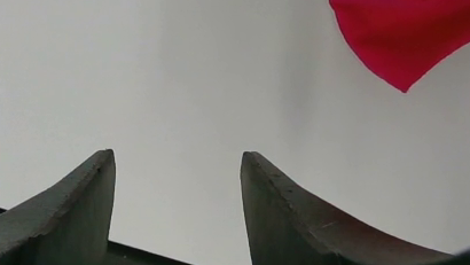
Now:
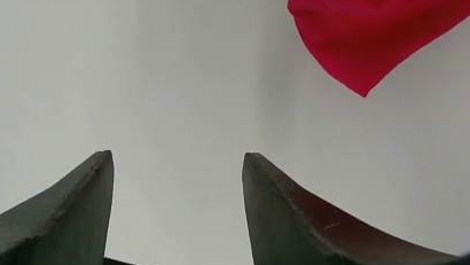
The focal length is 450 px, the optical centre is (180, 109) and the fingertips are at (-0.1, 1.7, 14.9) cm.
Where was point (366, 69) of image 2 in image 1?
[407, 65]
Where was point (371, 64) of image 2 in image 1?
[413, 60]
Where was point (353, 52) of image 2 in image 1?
[394, 47]
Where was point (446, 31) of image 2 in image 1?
out of view
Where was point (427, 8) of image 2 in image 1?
out of view
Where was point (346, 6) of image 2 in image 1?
out of view
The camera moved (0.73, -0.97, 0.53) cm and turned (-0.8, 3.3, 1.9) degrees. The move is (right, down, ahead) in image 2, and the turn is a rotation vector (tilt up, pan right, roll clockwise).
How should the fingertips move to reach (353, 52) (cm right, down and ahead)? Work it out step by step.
In image 1: (394, 47)
Lens distortion: small
With the camera's turn undone = (394, 47) rotated by (0.8, -3.3, -1.9) degrees = (361, 36)
Disparity in y = 36 - 52 = -16 px
Pixels from centre = 36 - 109 = -73 px
Depth = (focal length · move down - pixels from centre · move ahead) / disparity = (450 · (-0.97) - (-73) · 0.53) / (-16) = (-436.5 - (-38.69)) / (-16) = -397.81 / (-16) = 24.9 cm
Right of the camera = (x - centre x) · depth / focal length = (353 - 180) · 24.9 / 450 = 9.6 cm
Down from the camera = (y - centre y) · depth / focal length = (52 - 109) · 24.9 / 450 = -3.2 cm
Offset = (right, down, depth) - fingertips = (9.6, -3.2, 24.9) - (-0.1, 1.7, 14.9) = (9.7, -4.9, 10.0) cm
Between the fingers? no
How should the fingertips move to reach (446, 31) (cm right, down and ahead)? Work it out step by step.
In image 1: out of view, so can't triangulate
Depth by eye ≈ 23.3 cm
Right of the camera = (x - centre x) · depth / focal length = (446 - 180) · 23.3 / 450 = 13.8 cm
Down from the camera = (y - centre y) · depth / focal length = (31 - 109) · 23.3 / 450 = -4.0 cm
Offset = (right, down, depth) - fingertips = (13.8, -4.0, 23.3) - (-0.1, 1.7, 14.9) = (13.9, -5.7, 8.4) cm
Between the fingers? no
